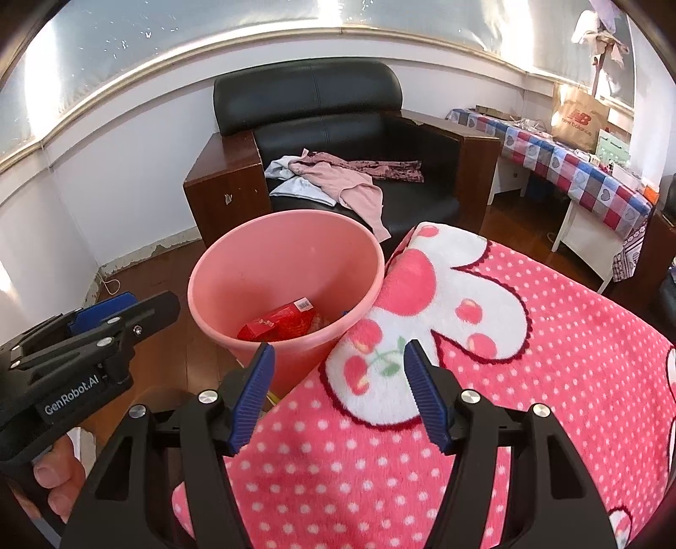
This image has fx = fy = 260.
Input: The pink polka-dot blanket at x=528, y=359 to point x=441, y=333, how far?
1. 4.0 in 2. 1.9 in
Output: 1.
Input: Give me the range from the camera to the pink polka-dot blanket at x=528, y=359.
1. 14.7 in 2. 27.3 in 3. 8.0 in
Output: 3.
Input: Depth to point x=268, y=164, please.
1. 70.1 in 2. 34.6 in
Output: 2.
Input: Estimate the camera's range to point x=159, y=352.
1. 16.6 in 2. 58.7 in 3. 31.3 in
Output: 3.
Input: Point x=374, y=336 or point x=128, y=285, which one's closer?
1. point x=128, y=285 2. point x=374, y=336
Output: 2.
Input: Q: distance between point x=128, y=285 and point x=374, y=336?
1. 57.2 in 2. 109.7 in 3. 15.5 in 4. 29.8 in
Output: 1.
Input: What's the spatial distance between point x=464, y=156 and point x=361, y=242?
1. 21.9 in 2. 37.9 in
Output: 1.
